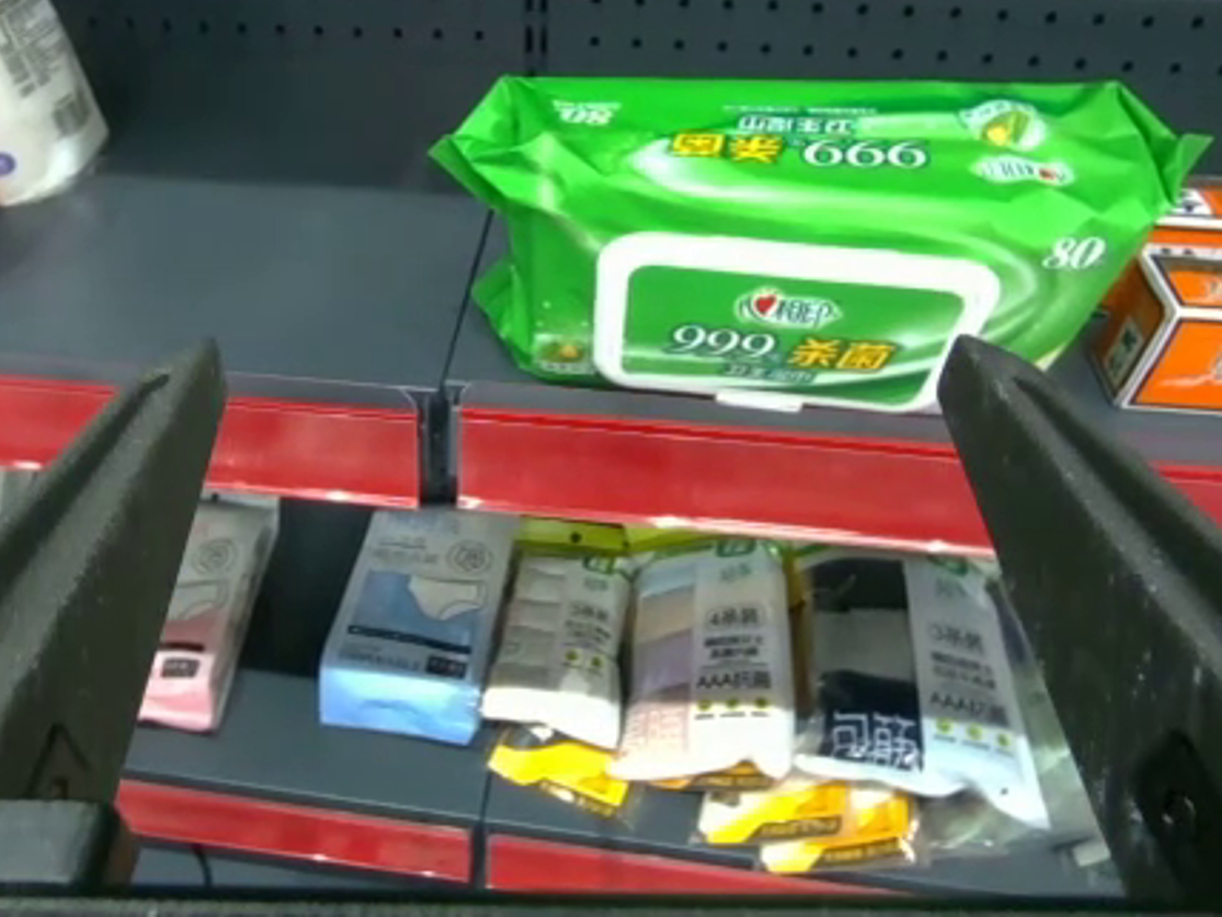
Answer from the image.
Grasp planning: width of the green wipes pack, in mm? -> 101
The green wipes pack — real length, in mm? -> 174
